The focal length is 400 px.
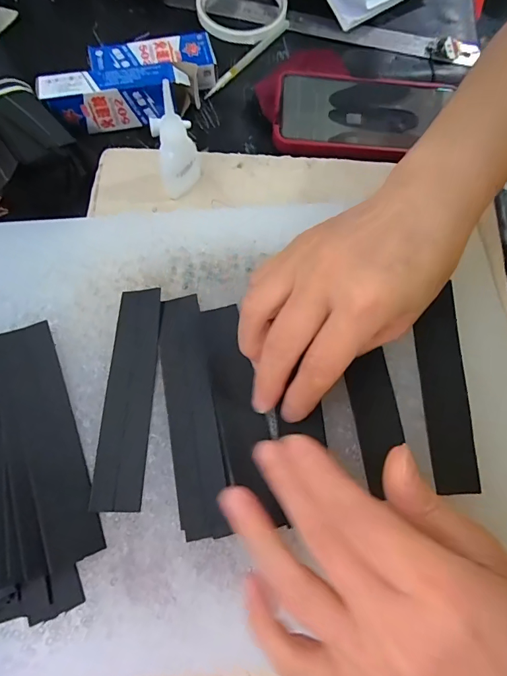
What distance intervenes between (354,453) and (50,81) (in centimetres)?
34.9

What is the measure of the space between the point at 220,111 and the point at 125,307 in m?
0.219

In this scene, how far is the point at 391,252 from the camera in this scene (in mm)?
180

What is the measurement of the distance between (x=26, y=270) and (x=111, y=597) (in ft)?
0.630

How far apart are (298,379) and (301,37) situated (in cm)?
36.9

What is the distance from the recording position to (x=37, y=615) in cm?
19.0

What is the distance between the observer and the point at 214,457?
8.44 inches

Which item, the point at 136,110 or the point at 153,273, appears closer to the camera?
the point at 153,273

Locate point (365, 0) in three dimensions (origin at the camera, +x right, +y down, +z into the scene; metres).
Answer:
(0.107, -0.323, 0.380)

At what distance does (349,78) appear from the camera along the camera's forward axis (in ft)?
1.156

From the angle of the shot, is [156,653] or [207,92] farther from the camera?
[207,92]

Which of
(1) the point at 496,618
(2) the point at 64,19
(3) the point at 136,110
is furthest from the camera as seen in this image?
(2) the point at 64,19

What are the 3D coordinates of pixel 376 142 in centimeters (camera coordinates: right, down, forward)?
(10.2, -16.2, 32.9)

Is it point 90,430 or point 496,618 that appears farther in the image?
point 90,430

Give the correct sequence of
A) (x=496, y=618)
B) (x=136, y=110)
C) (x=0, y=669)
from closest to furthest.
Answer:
1. (x=496, y=618)
2. (x=0, y=669)
3. (x=136, y=110)

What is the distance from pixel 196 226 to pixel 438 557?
0.720ft

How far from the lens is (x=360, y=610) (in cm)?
14.6

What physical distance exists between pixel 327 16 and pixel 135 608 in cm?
50.6

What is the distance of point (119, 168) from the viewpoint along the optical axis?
29.9 cm

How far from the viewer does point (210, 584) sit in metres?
0.196

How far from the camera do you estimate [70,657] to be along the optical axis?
7.31 inches

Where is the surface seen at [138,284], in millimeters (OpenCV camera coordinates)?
(-72, -33, 247)

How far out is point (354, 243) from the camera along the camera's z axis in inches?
7.25
